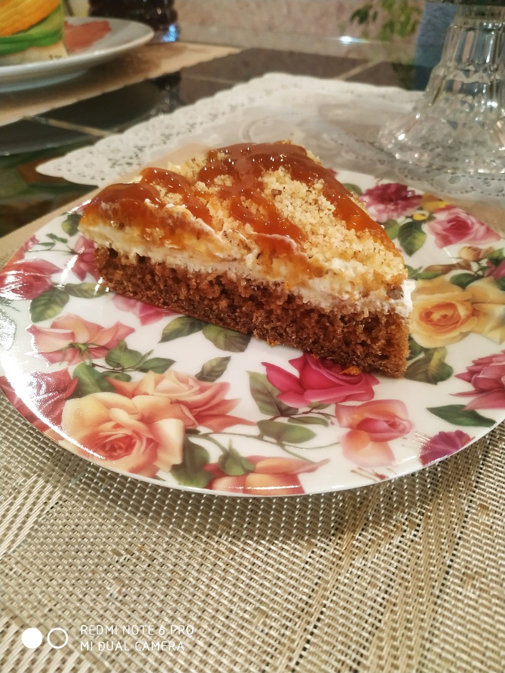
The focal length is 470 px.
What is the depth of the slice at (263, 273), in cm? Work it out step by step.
Edge pixels: (85, 205), (409, 312)
Actual size ≈ 12.6 cm
Size in pixels = √((409 − 85)² + (312 − 205)²) = 341 px
Distance = focal length × actual size ÷ size in pixels = 470 × 12.6 ÷ 341 = 17.4 cm
